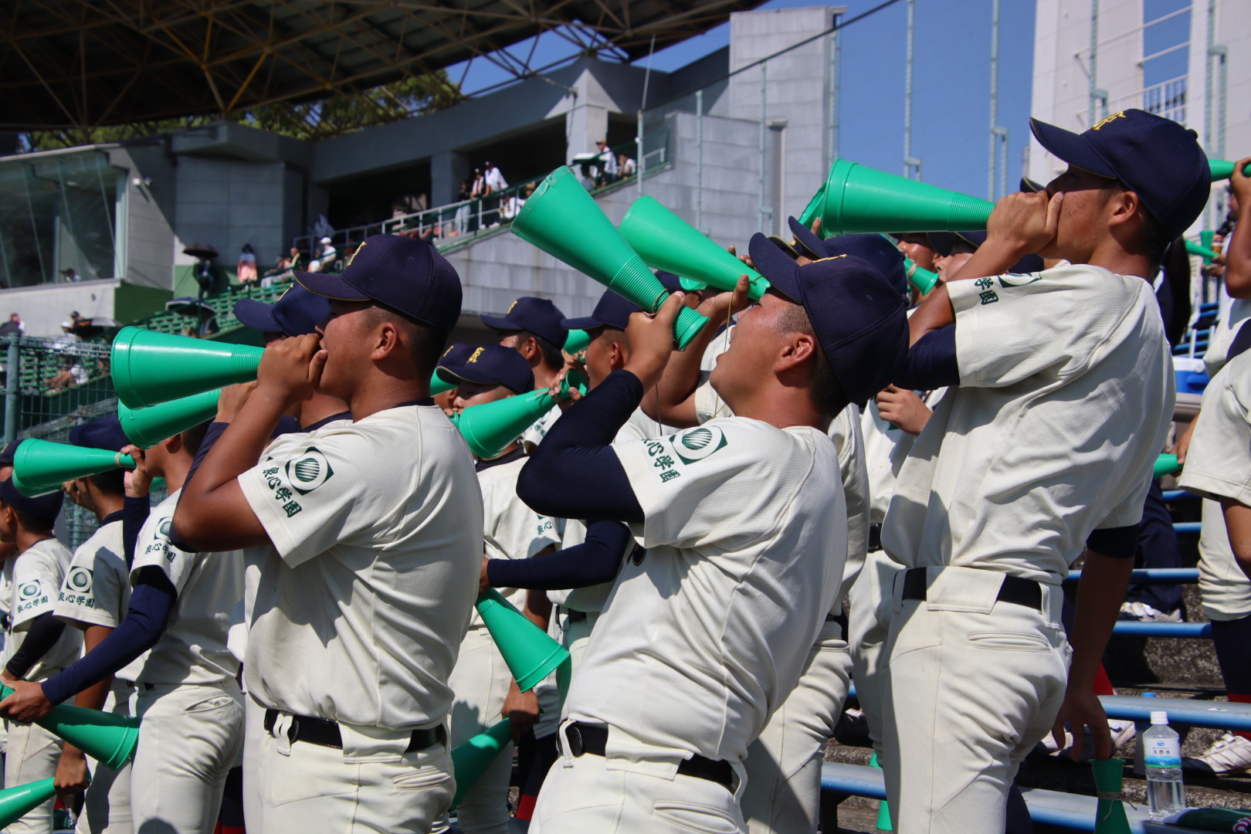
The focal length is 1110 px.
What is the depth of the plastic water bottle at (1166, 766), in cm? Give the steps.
Edges: (1157, 711), (1168, 815)
Real span across the line of sight ≈ 35.7 cm
Apparent span = √((1168 − 1157)² + (815 − 711)²) = 105 px
Distance from the camera = focal length × real span ÷ apparent span = 1110 × 35.7 ÷ 105 = 377.4 cm
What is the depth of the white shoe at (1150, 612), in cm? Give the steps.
Edges: (1120, 610), (1181, 613)
Real span across the line of sight ≈ 32.6 cm
Apparent span = √((1181 − 1120)² + (613 − 610)²) = 61 px
Distance from the camera = focal length × real span ÷ apparent span = 1110 × 32.6 ÷ 61 = 593.2 cm
